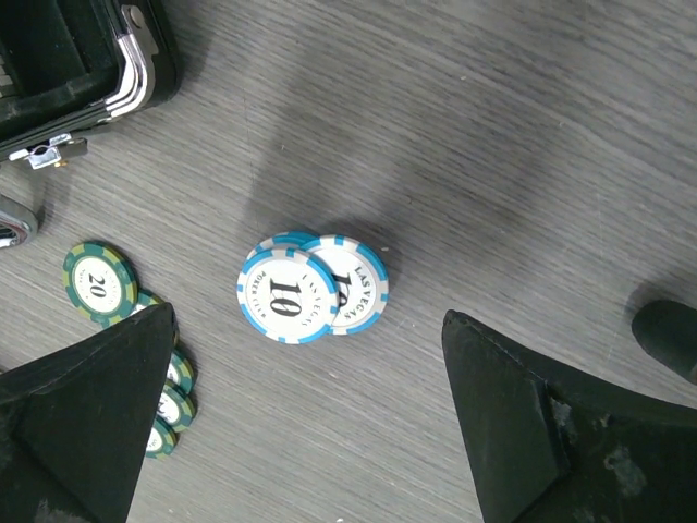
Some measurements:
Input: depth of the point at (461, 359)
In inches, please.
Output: Approximately 5.1 inches.
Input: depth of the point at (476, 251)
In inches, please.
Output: Approximately 6.9 inches.
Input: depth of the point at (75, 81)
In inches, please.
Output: Approximately 5.2 inches.
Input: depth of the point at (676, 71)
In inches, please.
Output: Approximately 5.6 inches.
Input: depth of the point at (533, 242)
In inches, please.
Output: Approximately 6.7 inches.
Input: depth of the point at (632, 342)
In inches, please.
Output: Approximately 7.0 inches.
